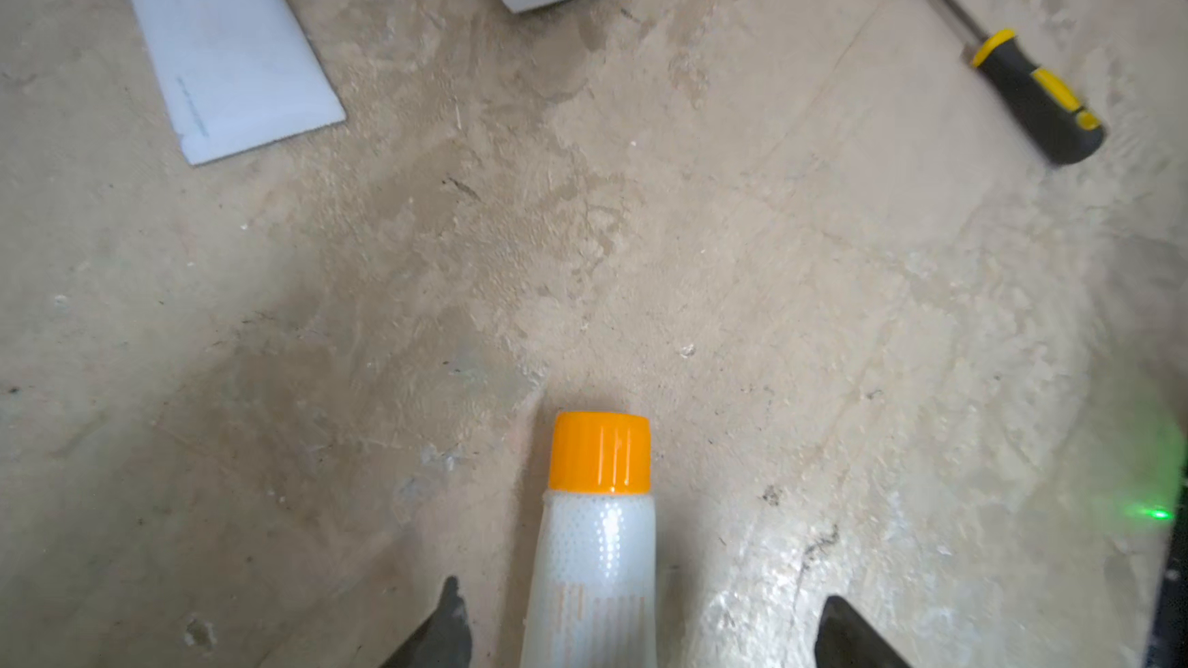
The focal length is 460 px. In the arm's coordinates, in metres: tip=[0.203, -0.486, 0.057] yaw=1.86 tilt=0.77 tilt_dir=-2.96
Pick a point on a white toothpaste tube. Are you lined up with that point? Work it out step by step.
White toothpaste tube: pixel (591, 602)
Spot straight below the gripper: (643, 609)
Offset right in the picture ≈ -0.013 m
Offset up in the picture ≈ 0.002 m
Picture right, in the arm's axes = (cos(yaw), sin(yaw)) = (cos(1.86), sin(1.86)) = (-0.285, 0.958)
Picture up, in the arm's axes = (-sin(yaw), cos(yaw)) = (-0.958, -0.285)
Move = offset right × picture right + offset up × picture up = -0.013 × (-0.285, 0.958) + 0.002 × (-0.958, -0.285) = (0.002, -0.013) m
Target = tip + move = (0.203, -0.486) + (0.002, -0.013) = (0.205, -0.499) m
Distance to move = √(0.002² + (-0.013)²) = 0.013 m
Lined up (within 0.02 m)? 0.013 < 0.02, so yes
